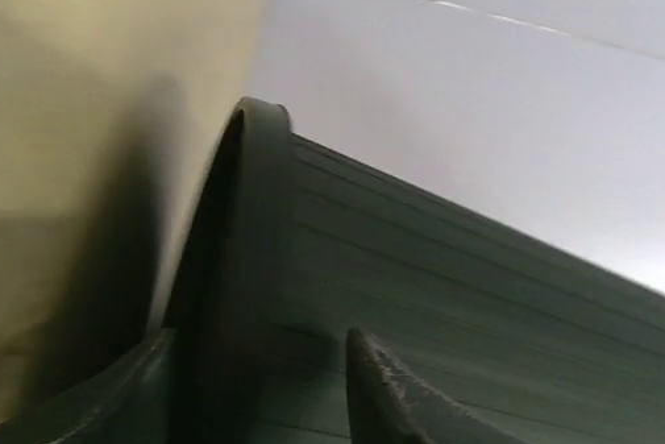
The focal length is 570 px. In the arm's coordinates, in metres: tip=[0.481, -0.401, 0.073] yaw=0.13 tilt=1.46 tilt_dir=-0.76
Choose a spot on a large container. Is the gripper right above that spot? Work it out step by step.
Large container: pixel (331, 250)
Going straight down, the gripper lands at: (36, 295)
Offset right in the picture ~ 0.025 m
Offset up in the picture ~ -0.005 m, after correcting for the viewing angle (in raw pixels, the point is above the landing spot)
Picture right, in the arm's axes = (cos(yaw), sin(yaw)) = (cos(0.13), sin(0.13)) = (0.992, 0.130)
Picture up, in the arm's axes = (-sin(yaw), cos(yaw)) = (-0.130, 0.992)
Move = offset right * picture right + offset up * picture up = 0.025 * (0.992, 0.130) + (-0.005) * (-0.130, 0.992) = (0.025, -0.002) m
Target = tip + move = (0.481, -0.401) + (0.025, -0.002) = (0.506, -0.403) m
Length of the move = sqrt(0.025**2 + (-0.002)**2) = 0.025 m
Lined up (within 0.02 m)? 0.025 >= 0.02, so no
